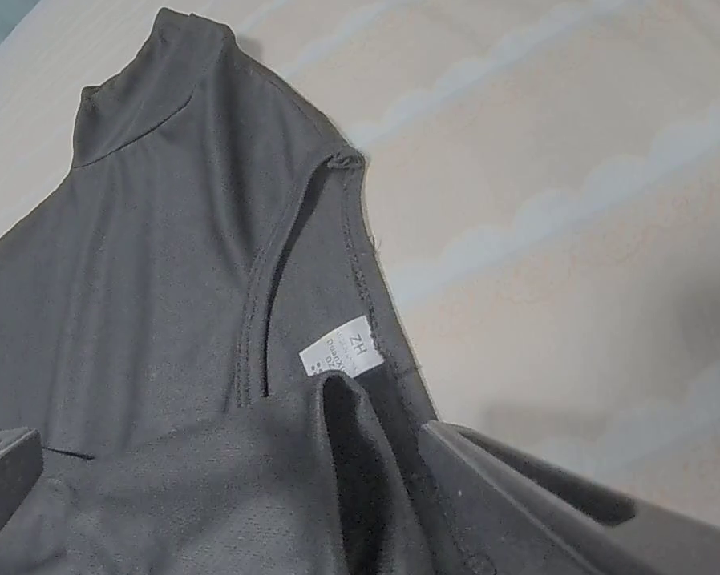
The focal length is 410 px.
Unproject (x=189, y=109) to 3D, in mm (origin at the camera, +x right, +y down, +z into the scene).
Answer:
(-102, -112, 228)

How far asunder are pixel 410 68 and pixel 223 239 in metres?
0.125

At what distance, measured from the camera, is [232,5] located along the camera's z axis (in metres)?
0.279

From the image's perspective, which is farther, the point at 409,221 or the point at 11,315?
the point at 11,315

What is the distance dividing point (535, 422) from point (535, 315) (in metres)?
0.034

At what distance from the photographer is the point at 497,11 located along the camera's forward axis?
182 millimetres

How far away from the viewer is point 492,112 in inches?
6.67

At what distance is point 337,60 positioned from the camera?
0.213 meters

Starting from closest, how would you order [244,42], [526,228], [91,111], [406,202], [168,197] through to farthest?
[526,228], [406,202], [168,197], [244,42], [91,111]

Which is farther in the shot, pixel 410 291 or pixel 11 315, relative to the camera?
pixel 11 315

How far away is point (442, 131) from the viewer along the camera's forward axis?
17.6cm

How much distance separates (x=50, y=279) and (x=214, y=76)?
0.191 m

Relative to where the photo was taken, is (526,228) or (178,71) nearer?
(526,228)

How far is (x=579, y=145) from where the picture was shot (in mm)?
152

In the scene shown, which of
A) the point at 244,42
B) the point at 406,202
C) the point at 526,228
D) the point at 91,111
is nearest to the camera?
the point at 526,228

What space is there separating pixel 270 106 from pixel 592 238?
16.5 cm

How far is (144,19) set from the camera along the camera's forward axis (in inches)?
13.69

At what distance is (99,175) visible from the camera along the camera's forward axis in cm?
25.7

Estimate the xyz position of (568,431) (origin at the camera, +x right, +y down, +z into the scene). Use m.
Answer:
(0.066, 0.044, 0.128)

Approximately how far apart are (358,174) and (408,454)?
0.114m

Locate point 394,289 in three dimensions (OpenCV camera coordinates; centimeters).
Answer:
(1.3, 0.1, 16.4)

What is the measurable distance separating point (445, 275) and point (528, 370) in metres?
0.044

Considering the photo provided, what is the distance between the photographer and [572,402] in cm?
13.0
